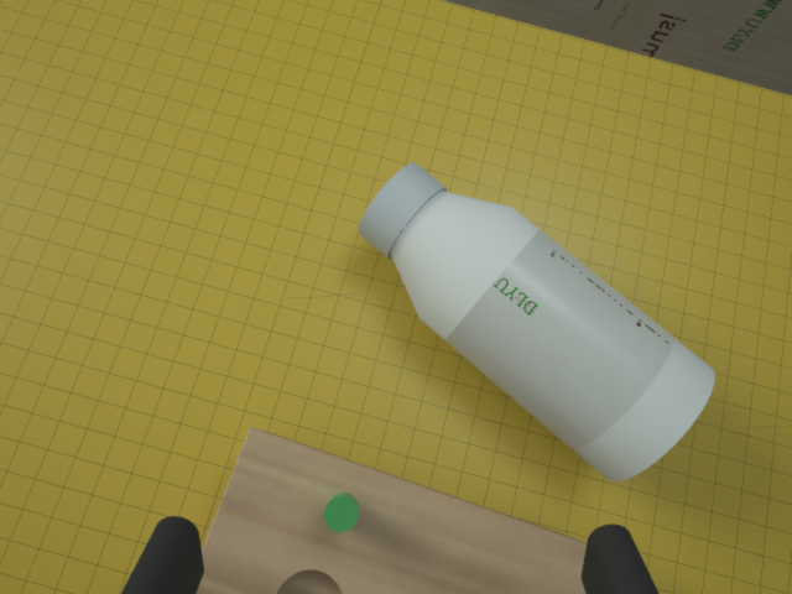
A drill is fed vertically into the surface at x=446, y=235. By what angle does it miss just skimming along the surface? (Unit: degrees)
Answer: ~62°
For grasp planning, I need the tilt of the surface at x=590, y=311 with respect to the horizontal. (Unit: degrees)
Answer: ~12°
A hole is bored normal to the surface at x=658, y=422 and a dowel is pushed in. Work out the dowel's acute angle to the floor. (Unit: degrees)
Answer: ~71°
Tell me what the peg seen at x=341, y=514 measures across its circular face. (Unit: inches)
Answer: ~0.3 inches
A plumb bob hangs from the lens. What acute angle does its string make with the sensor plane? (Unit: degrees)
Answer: ~75°
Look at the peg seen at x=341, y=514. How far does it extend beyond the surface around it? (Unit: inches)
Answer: ~0.6 inches
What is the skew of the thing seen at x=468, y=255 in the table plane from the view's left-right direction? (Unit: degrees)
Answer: ~41°
